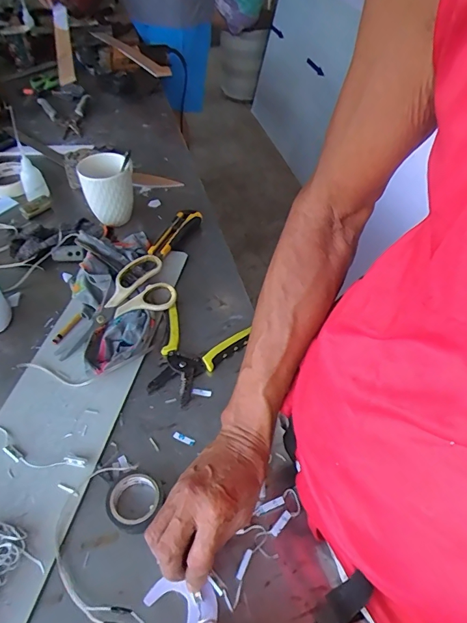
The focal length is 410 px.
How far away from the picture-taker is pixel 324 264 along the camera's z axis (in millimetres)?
402

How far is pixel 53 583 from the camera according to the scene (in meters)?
0.380

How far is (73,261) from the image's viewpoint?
26.16 inches

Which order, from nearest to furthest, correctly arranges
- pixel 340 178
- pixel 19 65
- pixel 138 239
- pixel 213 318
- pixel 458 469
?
pixel 458 469 → pixel 340 178 → pixel 213 318 → pixel 138 239 → pixel 19 65

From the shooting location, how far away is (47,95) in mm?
1078

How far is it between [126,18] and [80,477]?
1672 millimetres

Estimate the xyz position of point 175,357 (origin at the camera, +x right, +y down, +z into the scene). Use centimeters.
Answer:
(-7.5, 6.0, 53.8)

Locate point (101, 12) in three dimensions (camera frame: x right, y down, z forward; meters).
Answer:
(-0.467, -1.057, 1.461)

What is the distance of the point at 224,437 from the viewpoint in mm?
405

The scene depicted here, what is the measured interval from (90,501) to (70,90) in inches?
39.89

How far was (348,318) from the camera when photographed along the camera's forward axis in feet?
1.006

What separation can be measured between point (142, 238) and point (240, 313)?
217 mm

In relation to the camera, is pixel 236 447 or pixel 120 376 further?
pixel 120 376

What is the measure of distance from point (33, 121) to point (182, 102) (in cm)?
55.3

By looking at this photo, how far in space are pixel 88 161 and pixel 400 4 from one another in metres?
0.567

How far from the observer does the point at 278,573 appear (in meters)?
0.387

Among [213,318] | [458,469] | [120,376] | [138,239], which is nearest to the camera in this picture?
[458,469]

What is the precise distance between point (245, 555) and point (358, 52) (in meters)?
0.426

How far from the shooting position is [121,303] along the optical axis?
1.887 feet

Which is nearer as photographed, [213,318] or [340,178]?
[340,178]

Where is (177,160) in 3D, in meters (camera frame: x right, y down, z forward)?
(-0.124, -0.333, 0.912)

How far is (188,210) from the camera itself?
732 mm

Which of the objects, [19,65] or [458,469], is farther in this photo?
[19,65]
